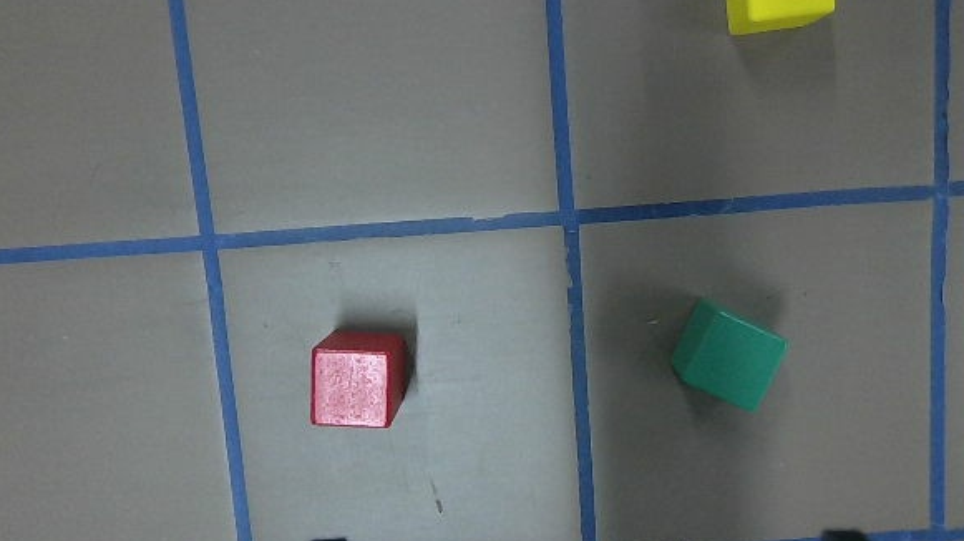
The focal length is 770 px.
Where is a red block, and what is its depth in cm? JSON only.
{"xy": [357, 367], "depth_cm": 47.1}
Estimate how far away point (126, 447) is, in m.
0.531
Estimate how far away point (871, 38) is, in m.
0.485
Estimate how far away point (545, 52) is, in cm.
48.8
